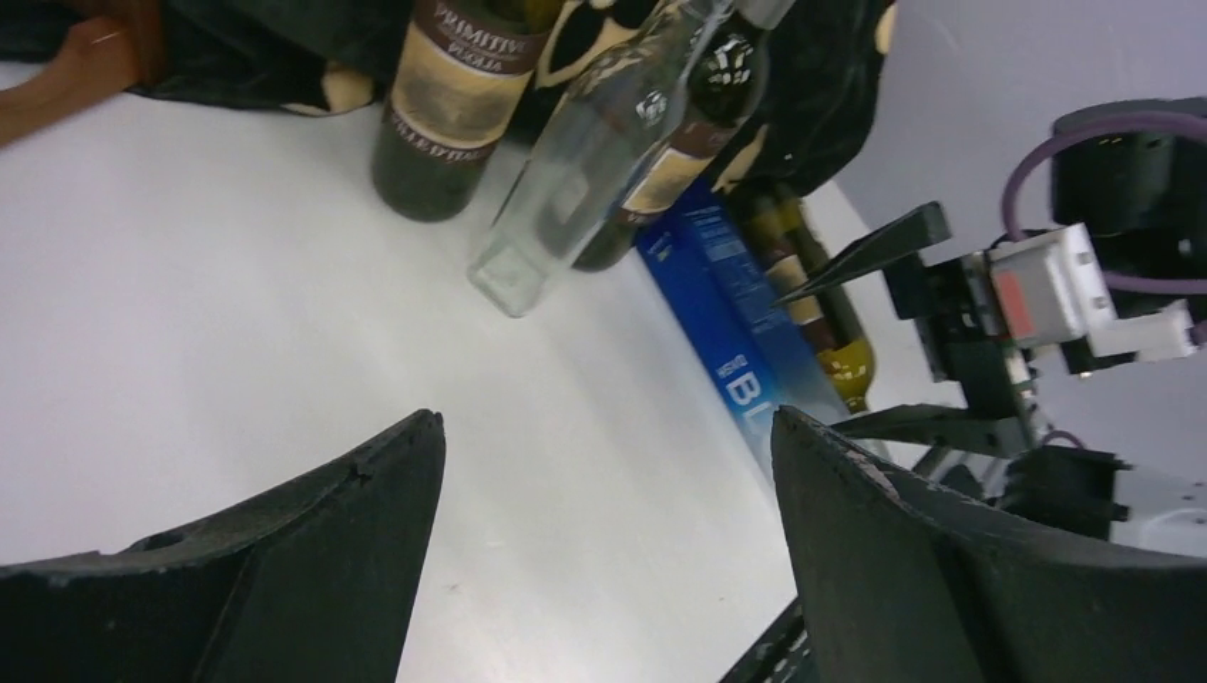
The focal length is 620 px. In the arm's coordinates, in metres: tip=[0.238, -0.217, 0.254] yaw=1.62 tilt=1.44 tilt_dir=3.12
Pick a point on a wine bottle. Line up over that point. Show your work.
Wine bottle: at (476, 39)
Going straight down, the gripper lands at: (404, 583)
Gap right in the picture: about -0.037 m, ignoring height (the point only appears right of the landing spot because of the viewpoint)
Gap up in the picture: about 0.229 m
Picture right, in the arm's axes = (cos(yaw), sin(yaw)) = (cos(1.62), sin(1.62)) = (-0.049, 0.999)
Picture up, in the arm's axes = (-sin(yaw), cos(yaw)) = (-0.999, -0.049)
Move = gap right * picture right + gap up * picture up = -0.037 * (-0.049, 0.999) + 0.229 * (-0.999, -0.049) = (-0.227, -0.048) m
Target = tip + move = (0.238, -0.217) + (-0.227, -0.048) = (0.011, -0.265) m
Distance to move = sqrt((-0.227)^2 + (-0.048)^2) = 0.232 m
Lined up before moving (within 0.02 m)? 0.232 >= 0.02, so no
